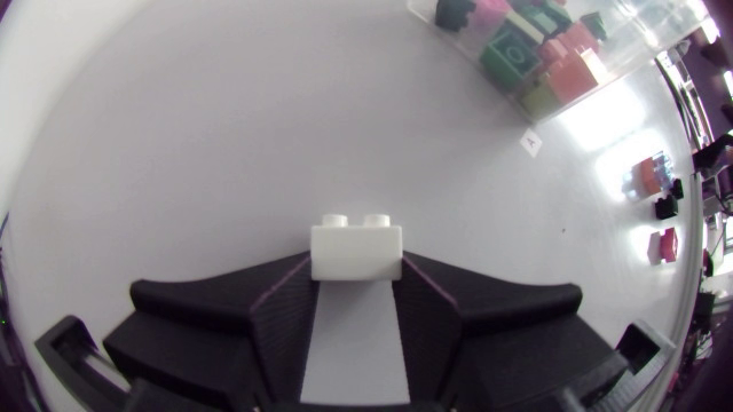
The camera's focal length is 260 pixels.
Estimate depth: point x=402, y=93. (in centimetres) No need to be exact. 14
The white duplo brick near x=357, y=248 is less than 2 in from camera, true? No
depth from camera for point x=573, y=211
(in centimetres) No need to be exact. 13
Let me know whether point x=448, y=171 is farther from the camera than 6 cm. Yes
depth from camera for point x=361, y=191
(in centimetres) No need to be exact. 13
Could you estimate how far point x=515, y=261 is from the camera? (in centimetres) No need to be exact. 12
